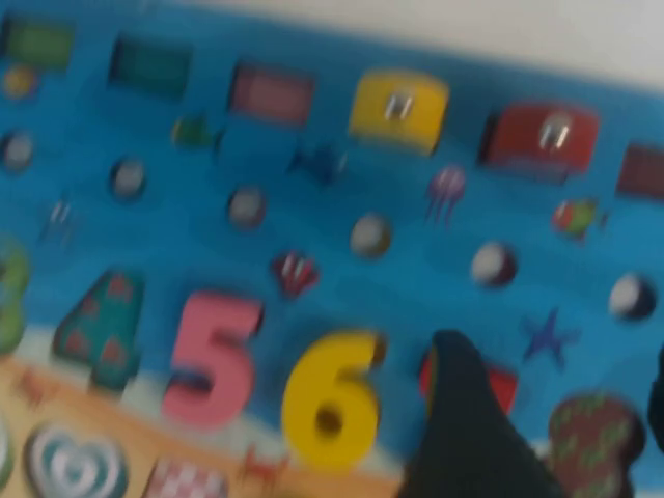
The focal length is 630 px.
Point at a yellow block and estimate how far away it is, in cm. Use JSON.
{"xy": [330, 412], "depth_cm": 19.7}
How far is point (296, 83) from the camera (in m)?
0.196
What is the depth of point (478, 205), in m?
0.190
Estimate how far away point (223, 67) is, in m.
0.199
